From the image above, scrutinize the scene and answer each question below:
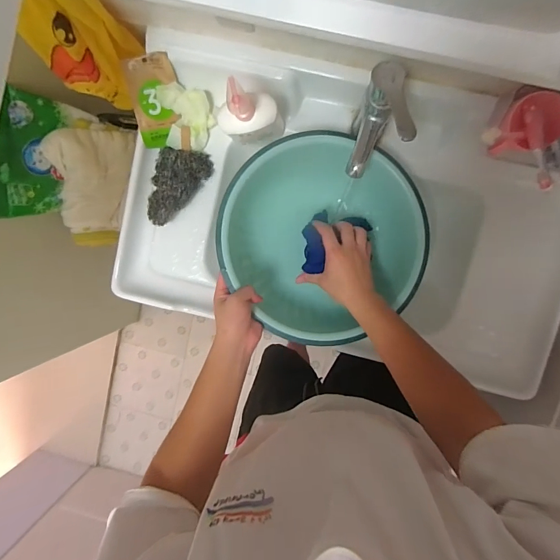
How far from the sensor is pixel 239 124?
56.6 centimetres

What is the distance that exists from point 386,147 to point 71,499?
159.8 cm

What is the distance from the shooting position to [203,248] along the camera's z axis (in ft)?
2.30

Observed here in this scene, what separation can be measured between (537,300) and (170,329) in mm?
1298

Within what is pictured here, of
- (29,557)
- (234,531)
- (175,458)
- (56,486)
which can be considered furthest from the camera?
(56,486)

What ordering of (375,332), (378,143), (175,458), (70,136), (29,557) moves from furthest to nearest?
(29,557)
(70,136)
(378,143)
(375,332)
(175,458)

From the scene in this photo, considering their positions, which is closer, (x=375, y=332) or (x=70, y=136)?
(x=375, y=332)

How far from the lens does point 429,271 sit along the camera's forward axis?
2.396 feet

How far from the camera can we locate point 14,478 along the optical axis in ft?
4.89

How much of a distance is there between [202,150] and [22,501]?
172.4cm

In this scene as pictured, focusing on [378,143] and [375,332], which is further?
[378,143]

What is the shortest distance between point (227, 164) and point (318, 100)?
0.20 meters

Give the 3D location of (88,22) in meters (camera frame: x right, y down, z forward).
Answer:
(-0.295, -0.396, 0.558)

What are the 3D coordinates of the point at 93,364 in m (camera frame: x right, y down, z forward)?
(-0.777, 0.353, 1.515)

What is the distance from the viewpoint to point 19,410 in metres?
1.60

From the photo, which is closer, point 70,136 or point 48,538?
point 70,136

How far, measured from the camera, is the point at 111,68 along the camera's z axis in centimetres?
62.5

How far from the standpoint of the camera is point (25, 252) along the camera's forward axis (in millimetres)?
809

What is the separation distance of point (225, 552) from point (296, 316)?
410mm

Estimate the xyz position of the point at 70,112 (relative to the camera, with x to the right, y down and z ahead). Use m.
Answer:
(-0.467, -0.374, 0.810)

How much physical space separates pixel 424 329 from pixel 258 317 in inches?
14.43

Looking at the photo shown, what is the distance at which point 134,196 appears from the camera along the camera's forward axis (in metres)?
0.67

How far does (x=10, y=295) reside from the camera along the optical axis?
797 mm
